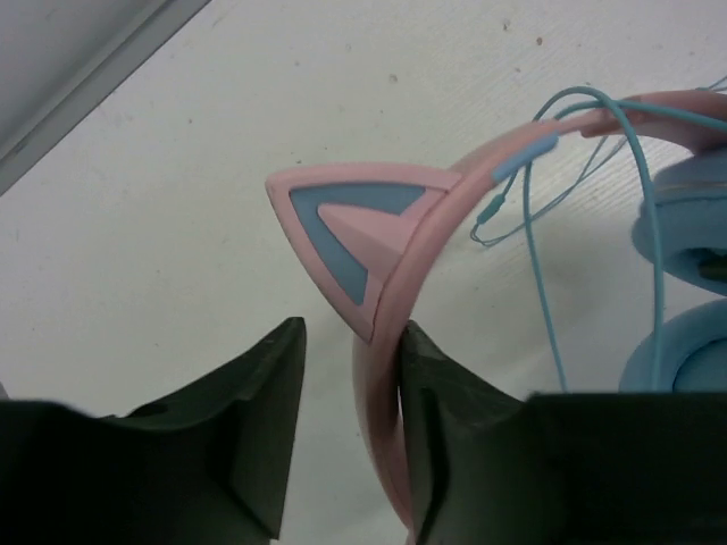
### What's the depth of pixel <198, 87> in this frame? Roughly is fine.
The depth is 38 centimeters.

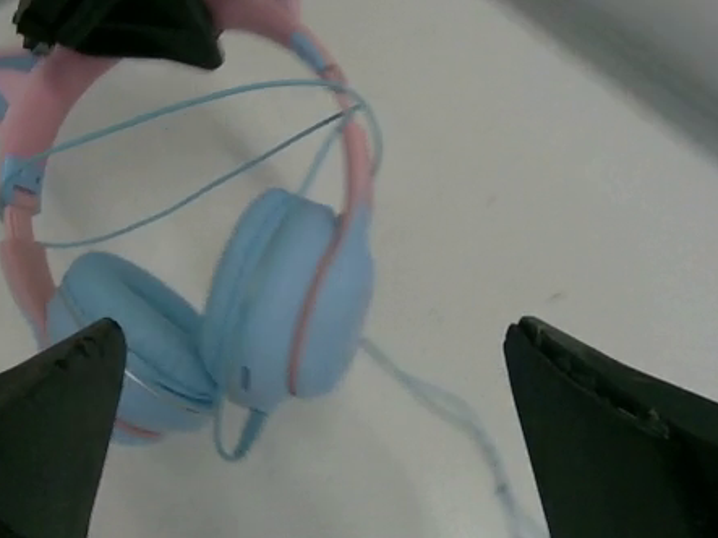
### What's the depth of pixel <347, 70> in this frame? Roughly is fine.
The depth is 56 centimeters.

